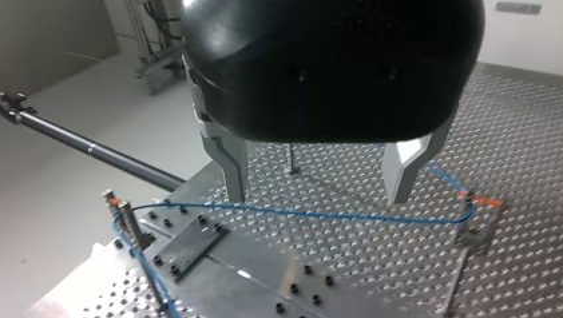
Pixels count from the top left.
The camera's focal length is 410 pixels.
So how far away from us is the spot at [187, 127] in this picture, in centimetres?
Roughly 207.5 centimetres.
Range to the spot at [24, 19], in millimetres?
Roughly 2323 millimetres.
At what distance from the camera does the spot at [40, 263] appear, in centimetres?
Roughly 144.4 centimetres.
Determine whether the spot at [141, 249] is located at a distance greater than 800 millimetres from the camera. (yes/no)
No.
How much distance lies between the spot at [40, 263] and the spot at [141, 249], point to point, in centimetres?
Roughly 130.4 centimetres.
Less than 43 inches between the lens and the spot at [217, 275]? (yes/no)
Yes.
